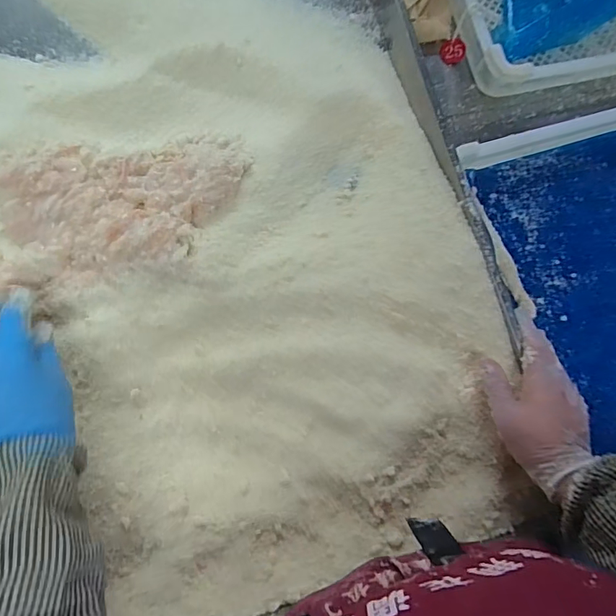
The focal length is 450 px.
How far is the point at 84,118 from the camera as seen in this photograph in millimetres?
552

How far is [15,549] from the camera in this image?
33.0cm

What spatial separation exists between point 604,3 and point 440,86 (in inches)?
9.81

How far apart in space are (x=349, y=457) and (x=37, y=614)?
308 millimetres

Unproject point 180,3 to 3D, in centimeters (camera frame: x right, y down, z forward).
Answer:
(-17.2, -41.3, 57.9)

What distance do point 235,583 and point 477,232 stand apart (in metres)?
0.466

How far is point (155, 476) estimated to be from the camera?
50.6 centimetres

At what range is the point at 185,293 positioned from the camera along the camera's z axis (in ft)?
1.674

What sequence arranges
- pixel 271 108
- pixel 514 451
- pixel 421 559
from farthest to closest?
pixel 271 108
pixel 514 451
pixel 421 559

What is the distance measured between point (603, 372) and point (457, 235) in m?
0.277

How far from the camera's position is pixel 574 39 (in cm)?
64.0

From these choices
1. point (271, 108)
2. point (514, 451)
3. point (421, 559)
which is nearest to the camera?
point (421, 559)

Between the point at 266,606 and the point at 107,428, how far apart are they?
0.250 meters

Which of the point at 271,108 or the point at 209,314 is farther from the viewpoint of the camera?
the point at 271,108

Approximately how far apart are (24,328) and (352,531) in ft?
1.300

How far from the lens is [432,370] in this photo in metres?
0.523

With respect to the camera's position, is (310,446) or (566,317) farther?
(566,317)

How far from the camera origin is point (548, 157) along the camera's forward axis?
627 mm

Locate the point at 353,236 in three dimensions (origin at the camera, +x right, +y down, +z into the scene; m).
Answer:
(0.057, -0.091, 0.566)

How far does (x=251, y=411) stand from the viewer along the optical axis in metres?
0.522

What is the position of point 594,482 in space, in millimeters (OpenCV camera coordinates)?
(251, 153, 417)

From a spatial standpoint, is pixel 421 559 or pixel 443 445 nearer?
pixel 421 559

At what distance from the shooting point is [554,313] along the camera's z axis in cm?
60.3
